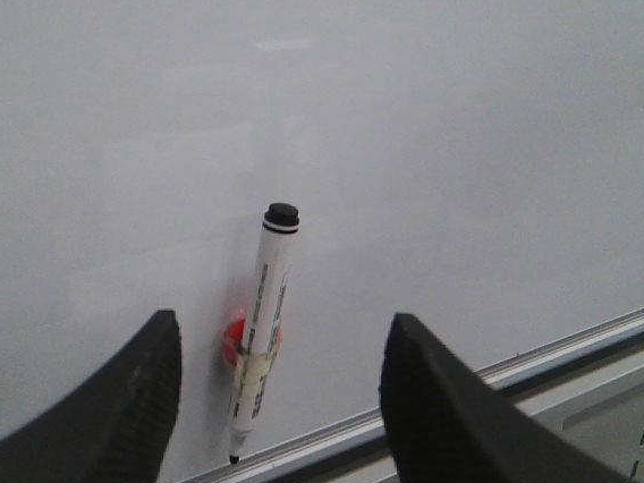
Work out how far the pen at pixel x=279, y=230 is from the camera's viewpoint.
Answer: The depth is 22.6 cm.
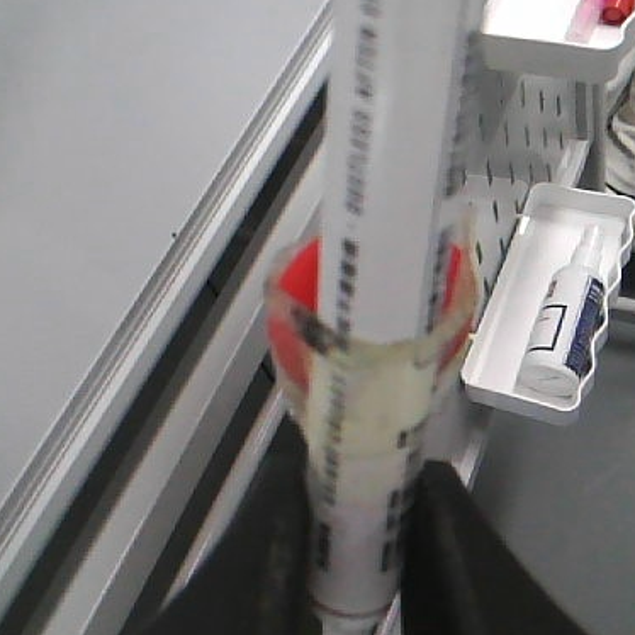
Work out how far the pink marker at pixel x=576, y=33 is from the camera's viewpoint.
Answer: The depth is 49.9 cm.
